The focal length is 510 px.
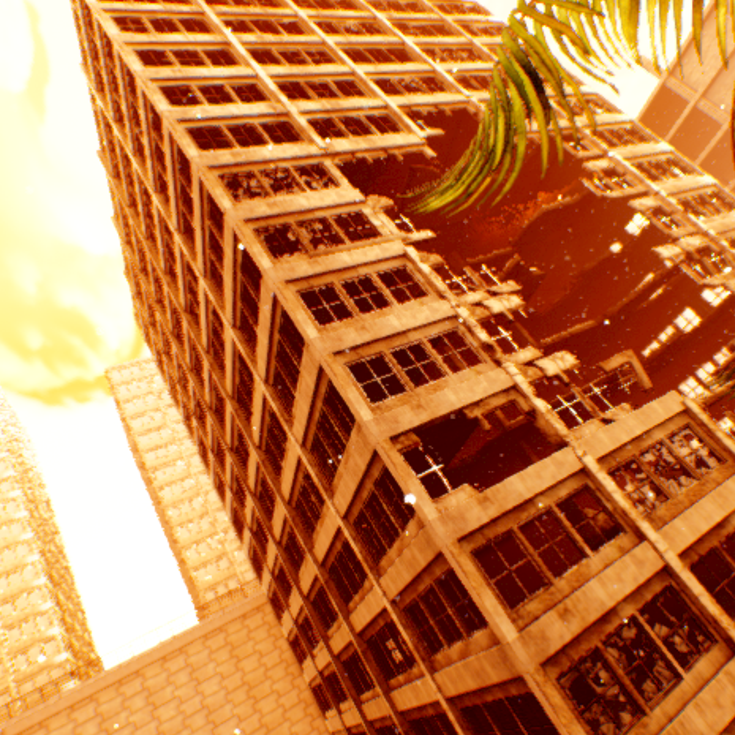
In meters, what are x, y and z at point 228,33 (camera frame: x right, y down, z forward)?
(-6.47, -15.32, 25.04)

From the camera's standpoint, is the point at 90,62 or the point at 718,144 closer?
the point at 90,62

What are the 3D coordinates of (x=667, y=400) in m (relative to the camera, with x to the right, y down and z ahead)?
(9.51, 1.12, 16.06)

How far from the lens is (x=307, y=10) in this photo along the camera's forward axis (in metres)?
29.6

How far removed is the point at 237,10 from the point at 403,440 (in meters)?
25.3

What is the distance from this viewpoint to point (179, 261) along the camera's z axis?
2469 cm

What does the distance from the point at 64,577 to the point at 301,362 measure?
72998 mm

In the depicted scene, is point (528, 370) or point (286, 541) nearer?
point (528, 370)

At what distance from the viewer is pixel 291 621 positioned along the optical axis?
2832cm

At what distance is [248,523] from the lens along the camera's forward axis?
1185 inches

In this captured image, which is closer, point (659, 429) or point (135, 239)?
point (659, 429)

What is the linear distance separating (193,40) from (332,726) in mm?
36005

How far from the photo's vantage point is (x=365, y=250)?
17.4 meters

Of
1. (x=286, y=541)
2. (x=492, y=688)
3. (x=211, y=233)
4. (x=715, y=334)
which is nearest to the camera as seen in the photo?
(x=492, y=688)

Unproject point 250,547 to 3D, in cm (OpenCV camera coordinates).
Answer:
(-784, 1218, 3283)

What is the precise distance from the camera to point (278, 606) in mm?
30817

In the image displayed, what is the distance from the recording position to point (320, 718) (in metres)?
45.0

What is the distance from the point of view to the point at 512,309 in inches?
687

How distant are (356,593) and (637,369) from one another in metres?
14.0

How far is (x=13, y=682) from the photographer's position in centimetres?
4864

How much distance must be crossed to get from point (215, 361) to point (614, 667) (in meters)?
20.7

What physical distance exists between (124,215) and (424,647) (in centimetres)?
3244

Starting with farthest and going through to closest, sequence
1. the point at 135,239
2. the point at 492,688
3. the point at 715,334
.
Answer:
the point at 135,239 → the point at 715,334 → the point at 492,688
